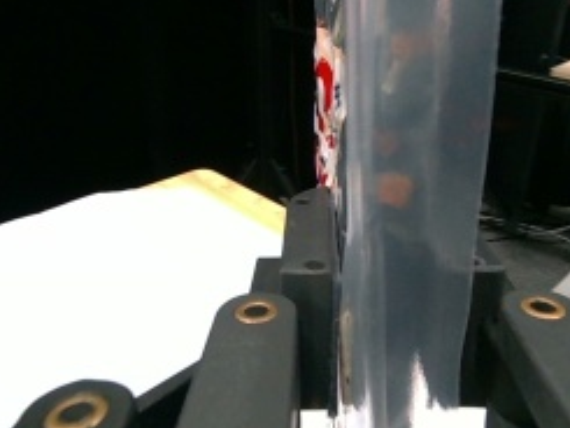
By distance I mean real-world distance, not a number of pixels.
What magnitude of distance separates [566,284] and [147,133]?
138.8 cm

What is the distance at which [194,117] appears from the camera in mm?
1586

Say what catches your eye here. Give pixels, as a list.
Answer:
- bag [422,147]

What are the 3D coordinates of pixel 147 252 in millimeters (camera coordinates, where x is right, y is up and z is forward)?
(-153, -43, 584)

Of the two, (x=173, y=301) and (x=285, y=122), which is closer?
(x=173, y=301)

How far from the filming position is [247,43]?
153.8 centimetres

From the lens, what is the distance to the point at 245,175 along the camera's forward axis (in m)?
1.701

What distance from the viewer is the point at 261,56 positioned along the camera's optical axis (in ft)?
5.040

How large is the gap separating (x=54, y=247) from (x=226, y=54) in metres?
1.117

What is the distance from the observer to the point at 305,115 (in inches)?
64.24

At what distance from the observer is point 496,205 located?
1.844 m

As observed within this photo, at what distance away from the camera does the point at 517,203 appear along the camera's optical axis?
1.714 meters

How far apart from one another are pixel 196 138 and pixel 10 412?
128.4 cm

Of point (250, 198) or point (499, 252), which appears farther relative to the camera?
point (499, 252)

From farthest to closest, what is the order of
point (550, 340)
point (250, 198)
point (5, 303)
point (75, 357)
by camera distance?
point (250, 198)
point (5, 303)
point (75, 357)
point (550, 340)

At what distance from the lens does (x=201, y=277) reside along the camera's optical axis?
0.541 m

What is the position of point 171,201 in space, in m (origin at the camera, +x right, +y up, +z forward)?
(-0.151, 0.018, 0.692)
